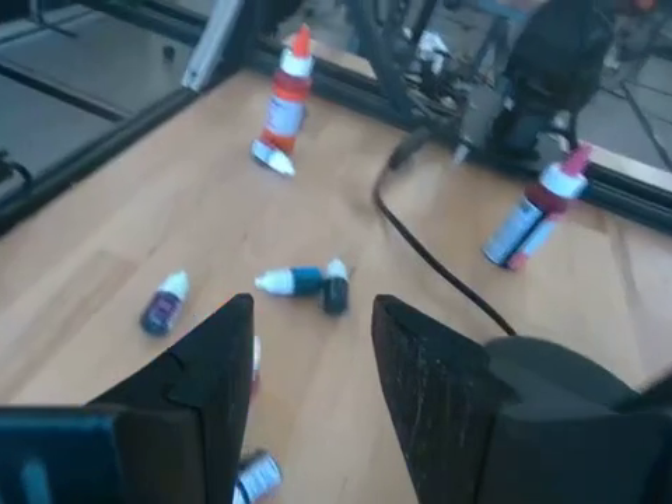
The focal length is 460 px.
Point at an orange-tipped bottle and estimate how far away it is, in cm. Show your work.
Pixel: (286, 114)
Edges: (274, 84), (309, 92)
Size in pixels = √((309 - 274)² + (92 - 84)²) = 36 px
Physical size ≈ 3.2 cm
Distance = focal length × physical size / size in pixels = 460 × 3.2 / 36 = 40.9 cm
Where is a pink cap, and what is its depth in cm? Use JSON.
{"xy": [574, 165], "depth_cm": 34.3}
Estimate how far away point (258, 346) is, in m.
0.289
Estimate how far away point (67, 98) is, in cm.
188.5
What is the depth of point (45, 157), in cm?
37.8
